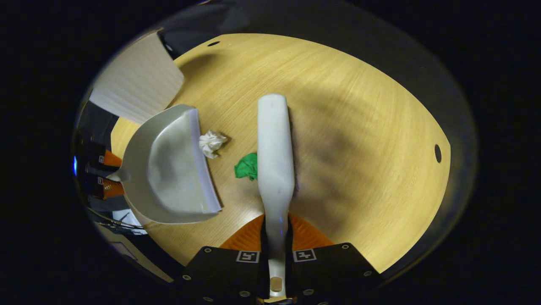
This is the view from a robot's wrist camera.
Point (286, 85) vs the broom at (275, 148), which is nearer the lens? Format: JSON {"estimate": "broom at (275, 148)"}
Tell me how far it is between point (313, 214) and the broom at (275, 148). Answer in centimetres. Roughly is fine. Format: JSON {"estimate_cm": 12}
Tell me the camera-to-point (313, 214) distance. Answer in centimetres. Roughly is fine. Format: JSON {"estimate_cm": 16}
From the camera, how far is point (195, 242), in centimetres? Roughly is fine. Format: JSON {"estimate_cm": 16}
